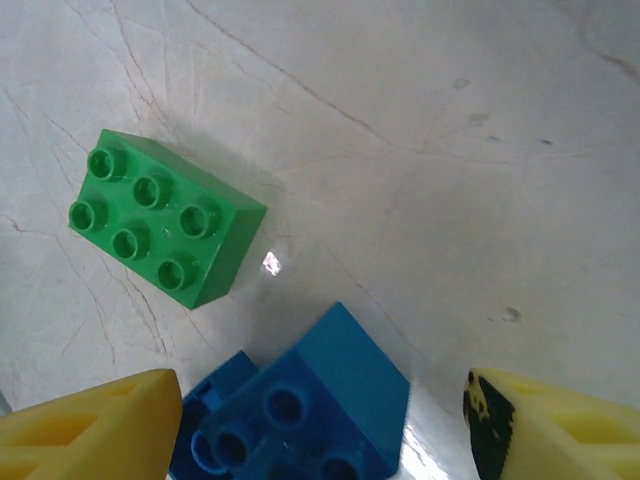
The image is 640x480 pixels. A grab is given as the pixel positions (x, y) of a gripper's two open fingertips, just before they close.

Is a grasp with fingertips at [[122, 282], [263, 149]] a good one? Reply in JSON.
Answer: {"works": true}

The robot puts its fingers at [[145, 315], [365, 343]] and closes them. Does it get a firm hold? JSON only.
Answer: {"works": false, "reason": "slips"}

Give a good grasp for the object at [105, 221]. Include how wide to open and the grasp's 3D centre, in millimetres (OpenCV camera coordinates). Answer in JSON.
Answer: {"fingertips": [[143, 290], [211, 133]], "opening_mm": 55, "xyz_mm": [-43, -8, 120]}

